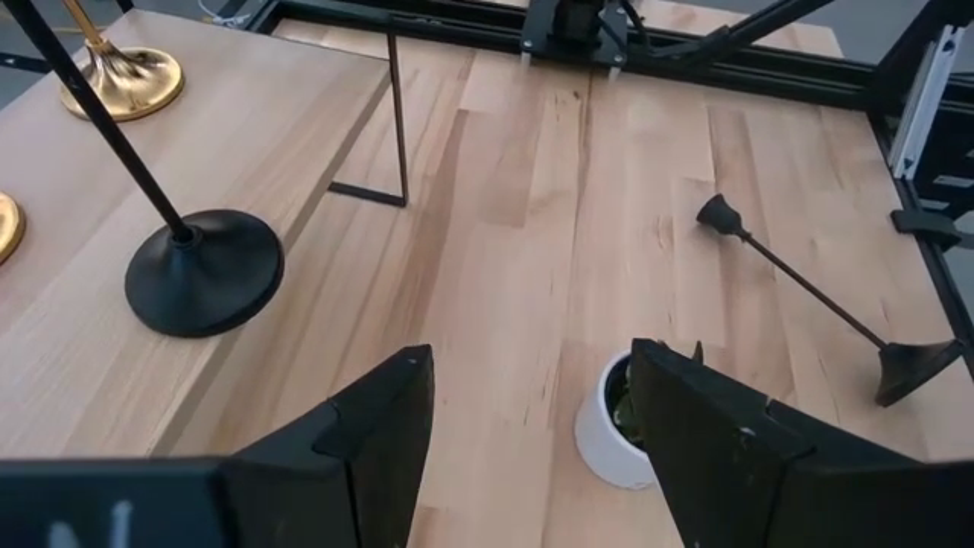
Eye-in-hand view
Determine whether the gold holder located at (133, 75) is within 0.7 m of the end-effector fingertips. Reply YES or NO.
YES
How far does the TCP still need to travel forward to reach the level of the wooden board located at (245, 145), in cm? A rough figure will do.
19
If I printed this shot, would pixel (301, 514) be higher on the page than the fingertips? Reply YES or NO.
NO
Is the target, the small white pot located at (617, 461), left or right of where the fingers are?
right
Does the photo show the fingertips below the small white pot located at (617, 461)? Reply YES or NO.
NO
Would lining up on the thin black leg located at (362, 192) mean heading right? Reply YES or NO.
NO
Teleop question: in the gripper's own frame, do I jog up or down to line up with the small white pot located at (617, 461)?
down
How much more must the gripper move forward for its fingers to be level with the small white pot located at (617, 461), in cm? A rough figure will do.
15
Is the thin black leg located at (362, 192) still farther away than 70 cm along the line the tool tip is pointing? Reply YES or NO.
NO
